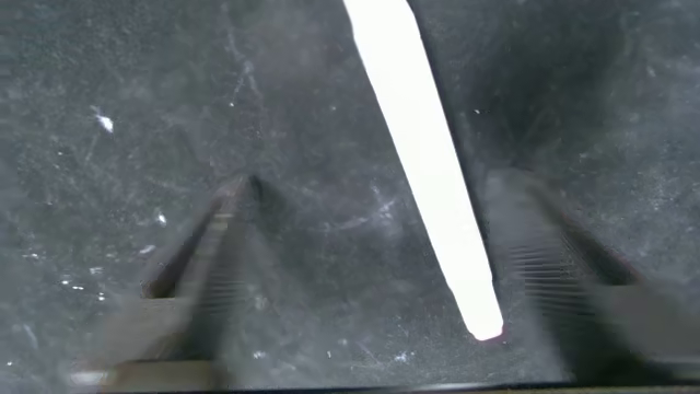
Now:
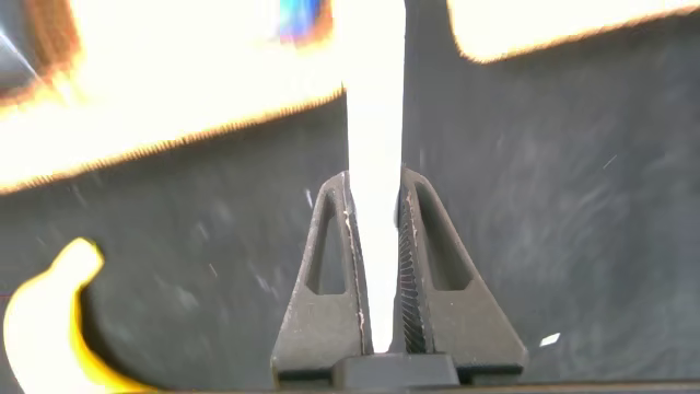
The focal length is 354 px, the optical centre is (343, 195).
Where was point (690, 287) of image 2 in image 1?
out of view
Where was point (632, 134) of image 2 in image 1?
out of view
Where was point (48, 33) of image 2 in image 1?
out of view
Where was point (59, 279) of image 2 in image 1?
out of view
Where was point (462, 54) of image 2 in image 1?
out of view
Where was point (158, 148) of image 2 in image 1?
out of view
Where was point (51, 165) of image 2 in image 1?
out of view
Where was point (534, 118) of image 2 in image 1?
out of view
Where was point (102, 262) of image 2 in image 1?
out of view
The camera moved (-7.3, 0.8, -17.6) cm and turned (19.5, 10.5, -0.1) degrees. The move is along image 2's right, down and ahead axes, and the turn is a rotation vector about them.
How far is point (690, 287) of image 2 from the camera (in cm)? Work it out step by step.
Same point in image 1: out of view, so can't triangulate
Estimated depth ≈ 35.5 cm
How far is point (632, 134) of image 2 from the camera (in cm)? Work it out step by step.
Same point in image 1: out of view, so can't triangulate
Estimated depth ≈ 32.3 cm
